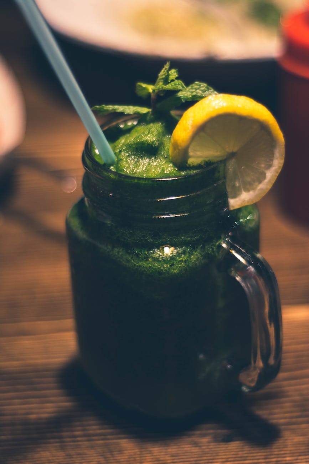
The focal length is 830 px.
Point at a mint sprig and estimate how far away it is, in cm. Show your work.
Location: (160, 91)
Edge pixels: (94, 110), (209, 85)
Span in pixels = √((209 − 94)² + (110 − 85)²) = 118 px
True span ≈ 5.5 cm
Depth = focal length × true span ÷ span in pixels = 830 × 5.5 ÷ 118 = 38.7 cm
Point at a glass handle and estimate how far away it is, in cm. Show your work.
Location: (259, 312)
Edge pixels: (247, 244), (266, 383)
Span in pixels = √((266 − 247)² + (383 − 244)²) = 140 px
True span ≈ 6.4 cm
Depth = focal length × true span ÷ span in pixels = 830 × 6.4 ÷ 140 = 37.9 cm
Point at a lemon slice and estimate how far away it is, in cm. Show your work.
Location: (231, 144)
Edge pixels: (186, 111), (276, 176)
Span in pixels = √((276 − 186)² + (176 − 111)²) = 111 px
True span ≈ 4.9 cm
Depth = focal length × true span ÷ span in pixels = 830 × 4.9 ÷ 111 = 36.6 cm
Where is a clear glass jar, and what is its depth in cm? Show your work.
Location: (170, 290)
Edge pixels: (89, 142), (213, 400)
Span in pixels = √((213 − 89)² + (400 − 142)²) = 286 px
True span ≈ 13.3 cm
Depth = focal length × true span ÷ span in pixels = 830 × 13.3 ÷ 286 = 38.6 cm
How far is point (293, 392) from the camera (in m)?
0.43
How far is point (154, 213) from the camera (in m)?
0.37
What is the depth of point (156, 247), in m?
0.38
